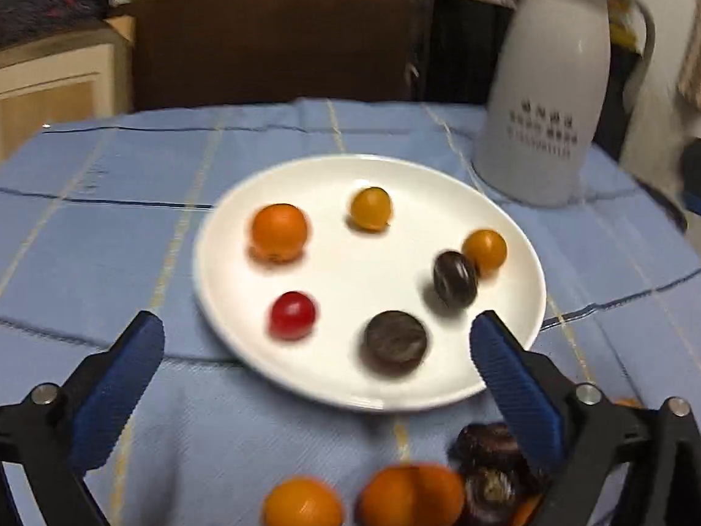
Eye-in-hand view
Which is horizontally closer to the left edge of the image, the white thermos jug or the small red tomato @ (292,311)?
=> The small red tomato
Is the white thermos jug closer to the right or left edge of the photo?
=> Right
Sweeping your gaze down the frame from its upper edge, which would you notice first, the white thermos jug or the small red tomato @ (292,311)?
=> The white thermos jug
